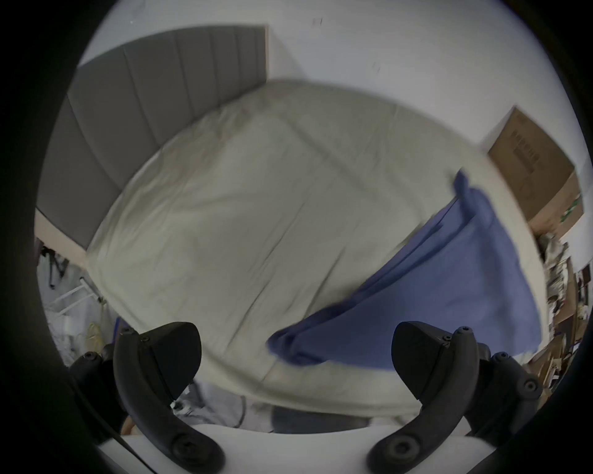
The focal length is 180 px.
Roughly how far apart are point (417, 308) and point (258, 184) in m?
0.312

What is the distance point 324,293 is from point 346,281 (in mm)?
33

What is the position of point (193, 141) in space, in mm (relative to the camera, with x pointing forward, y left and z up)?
(357, 269, 250)

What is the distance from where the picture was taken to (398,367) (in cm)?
6.2

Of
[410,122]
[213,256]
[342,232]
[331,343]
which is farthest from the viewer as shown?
[410,122]

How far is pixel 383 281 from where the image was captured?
0.209m

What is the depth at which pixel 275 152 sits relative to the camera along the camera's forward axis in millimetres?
328

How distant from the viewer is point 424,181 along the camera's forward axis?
1.057 feet

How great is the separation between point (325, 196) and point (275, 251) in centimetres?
12.4

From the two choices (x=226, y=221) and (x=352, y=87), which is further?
(x=352, y=87)

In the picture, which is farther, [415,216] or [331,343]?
[415,216]

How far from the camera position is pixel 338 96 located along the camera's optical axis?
57.3cm

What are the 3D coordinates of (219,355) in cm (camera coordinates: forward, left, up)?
(15.8, 8.8, -13.5)

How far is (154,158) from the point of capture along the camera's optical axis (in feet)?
1.072

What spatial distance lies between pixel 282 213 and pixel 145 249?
234mm

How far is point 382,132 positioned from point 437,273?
16.66 inches

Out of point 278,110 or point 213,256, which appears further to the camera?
point 278,110

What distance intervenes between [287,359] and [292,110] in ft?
1.979

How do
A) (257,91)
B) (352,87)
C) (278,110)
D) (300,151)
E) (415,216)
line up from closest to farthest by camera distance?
(415,216) < (300,151) < (278,110) < (257,91) < (352,87)

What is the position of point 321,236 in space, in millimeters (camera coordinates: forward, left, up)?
(239, -34, 2)

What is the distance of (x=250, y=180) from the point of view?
286mm

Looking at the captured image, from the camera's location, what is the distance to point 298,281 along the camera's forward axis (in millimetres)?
207

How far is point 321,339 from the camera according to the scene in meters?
0.172
